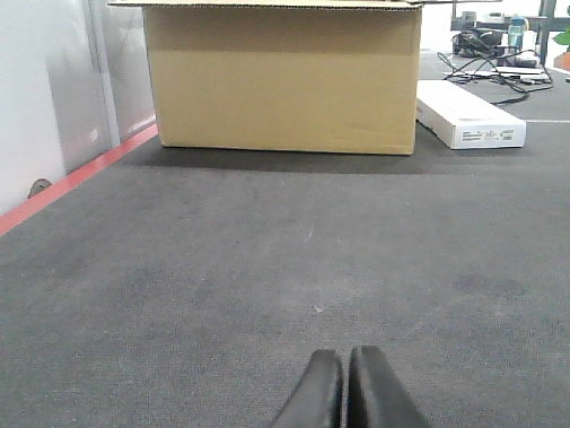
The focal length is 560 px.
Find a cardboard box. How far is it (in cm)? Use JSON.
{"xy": [254, 73], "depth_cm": 94.9}
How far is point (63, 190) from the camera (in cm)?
79.2
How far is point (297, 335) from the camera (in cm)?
45.2
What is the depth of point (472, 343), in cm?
44.4
